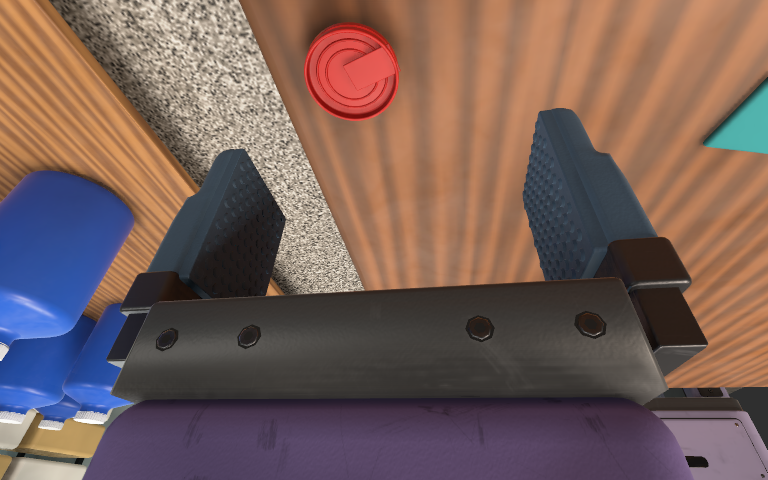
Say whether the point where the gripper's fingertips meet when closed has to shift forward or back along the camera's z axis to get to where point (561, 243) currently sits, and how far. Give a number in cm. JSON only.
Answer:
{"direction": "back", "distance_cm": 3.6}

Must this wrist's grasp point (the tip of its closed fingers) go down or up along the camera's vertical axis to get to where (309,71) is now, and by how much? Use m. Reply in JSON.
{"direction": "up", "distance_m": 0.058}

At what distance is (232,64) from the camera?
3.279 ft

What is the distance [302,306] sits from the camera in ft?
0.232

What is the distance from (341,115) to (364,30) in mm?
44

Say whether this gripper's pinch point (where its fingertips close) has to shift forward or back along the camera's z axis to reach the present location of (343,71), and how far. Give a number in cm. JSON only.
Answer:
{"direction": "forward", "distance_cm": 4.4}

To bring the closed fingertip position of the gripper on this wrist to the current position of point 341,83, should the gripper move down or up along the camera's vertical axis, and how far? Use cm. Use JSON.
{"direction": "up", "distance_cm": 5.4}

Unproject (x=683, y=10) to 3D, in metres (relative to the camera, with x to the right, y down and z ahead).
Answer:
(0.133, -0.102, 0.158)

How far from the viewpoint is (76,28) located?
93.7 cm

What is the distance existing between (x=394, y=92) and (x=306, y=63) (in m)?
0.044

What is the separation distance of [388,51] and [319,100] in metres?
0.044

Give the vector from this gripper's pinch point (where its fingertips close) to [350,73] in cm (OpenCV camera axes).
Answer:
(-1.9, -5.6, 4.3)

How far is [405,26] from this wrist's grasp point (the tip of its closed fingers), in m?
0.085

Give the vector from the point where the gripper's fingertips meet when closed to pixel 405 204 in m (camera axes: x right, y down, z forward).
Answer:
(0.013, -0.002, 0.135)

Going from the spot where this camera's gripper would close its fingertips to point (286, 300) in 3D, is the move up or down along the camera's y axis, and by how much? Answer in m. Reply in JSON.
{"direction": "down", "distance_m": 0.036}

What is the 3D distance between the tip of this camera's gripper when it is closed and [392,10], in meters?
0.087

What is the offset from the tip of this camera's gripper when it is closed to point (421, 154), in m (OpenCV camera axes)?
(0.021, -0.030, 0.097)

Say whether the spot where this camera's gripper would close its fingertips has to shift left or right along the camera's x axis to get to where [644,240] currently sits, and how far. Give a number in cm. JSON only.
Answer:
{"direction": "right", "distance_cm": 5.0}

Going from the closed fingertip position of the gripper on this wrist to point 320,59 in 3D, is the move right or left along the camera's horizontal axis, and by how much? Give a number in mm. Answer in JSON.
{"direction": "left", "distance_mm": 32}

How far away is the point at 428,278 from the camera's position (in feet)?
1.134
